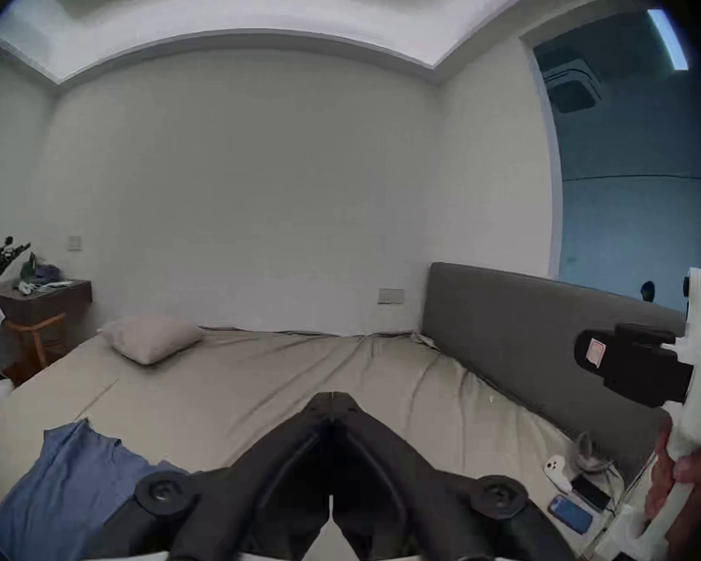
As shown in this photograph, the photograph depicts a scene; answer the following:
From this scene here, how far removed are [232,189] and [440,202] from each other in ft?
4.194

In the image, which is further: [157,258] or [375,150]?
[375,150]

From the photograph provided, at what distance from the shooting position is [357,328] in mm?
1484

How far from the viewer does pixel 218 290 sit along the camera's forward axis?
1.235 m

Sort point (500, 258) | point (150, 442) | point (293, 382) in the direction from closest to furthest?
point (150, 442) < point (293, 382) < point (500, 258)

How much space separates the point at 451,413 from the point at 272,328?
104.3 centimetres

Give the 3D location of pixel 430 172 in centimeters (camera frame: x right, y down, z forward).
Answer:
(52.7, -70.6, 144.6)

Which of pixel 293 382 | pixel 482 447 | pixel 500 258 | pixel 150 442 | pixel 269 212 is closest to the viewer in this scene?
pixel 150 442

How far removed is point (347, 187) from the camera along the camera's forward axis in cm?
134.8

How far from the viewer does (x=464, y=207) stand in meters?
1.301

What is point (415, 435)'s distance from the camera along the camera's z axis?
618 millimetres

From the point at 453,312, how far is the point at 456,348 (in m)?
0.202

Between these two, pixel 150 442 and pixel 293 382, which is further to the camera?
pixel 293 382

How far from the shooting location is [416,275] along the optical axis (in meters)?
1.528

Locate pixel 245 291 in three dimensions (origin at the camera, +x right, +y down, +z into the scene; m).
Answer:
(-0.588, 0.058, 1.279)

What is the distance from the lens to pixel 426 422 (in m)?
0.677

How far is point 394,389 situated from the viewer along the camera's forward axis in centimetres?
87.8

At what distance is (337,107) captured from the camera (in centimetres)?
126.3

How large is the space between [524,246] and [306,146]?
1243mm

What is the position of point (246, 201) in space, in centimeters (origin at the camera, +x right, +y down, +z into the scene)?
(-56.7, -44.4, 121.6)

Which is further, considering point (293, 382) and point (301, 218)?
point (301, 218)

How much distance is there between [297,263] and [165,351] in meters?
0.822

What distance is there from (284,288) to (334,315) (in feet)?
1.123
